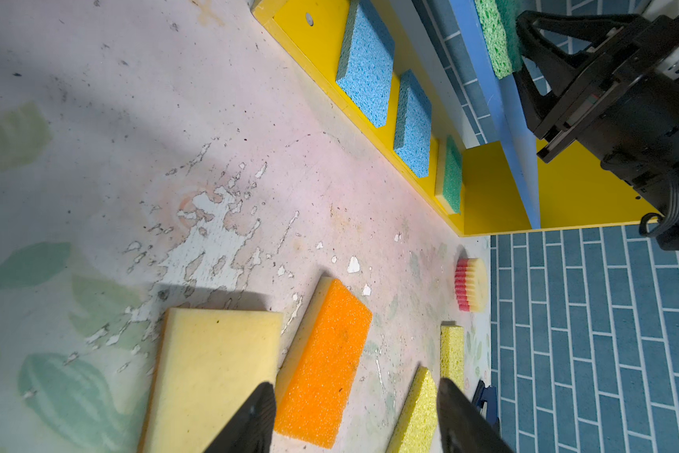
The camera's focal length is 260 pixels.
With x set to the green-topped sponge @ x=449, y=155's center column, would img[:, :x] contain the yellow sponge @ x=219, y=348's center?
yes
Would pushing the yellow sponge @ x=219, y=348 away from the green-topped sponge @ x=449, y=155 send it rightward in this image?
no
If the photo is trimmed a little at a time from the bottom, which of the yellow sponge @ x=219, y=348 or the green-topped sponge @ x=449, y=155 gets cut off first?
the yellow sponge
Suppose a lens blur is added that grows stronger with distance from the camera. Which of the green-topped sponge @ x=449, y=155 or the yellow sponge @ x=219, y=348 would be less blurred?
the yellow sponge
